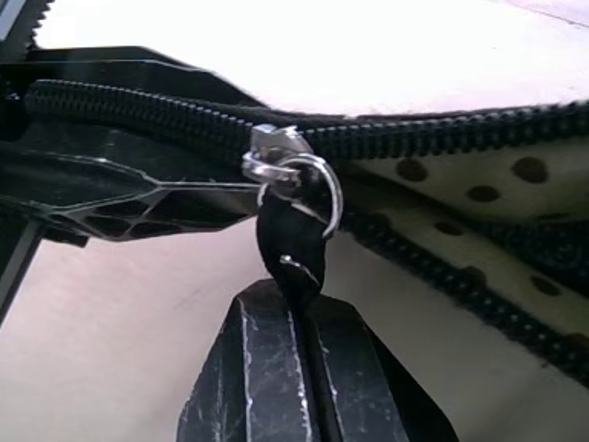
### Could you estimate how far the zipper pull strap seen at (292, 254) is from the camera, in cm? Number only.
8.3

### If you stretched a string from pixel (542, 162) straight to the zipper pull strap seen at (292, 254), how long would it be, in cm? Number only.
3.3

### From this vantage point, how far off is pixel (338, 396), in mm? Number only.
64

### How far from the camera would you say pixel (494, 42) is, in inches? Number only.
8.4

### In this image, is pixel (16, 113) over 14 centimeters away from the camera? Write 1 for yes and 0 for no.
0

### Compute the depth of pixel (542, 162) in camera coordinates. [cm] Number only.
7.5

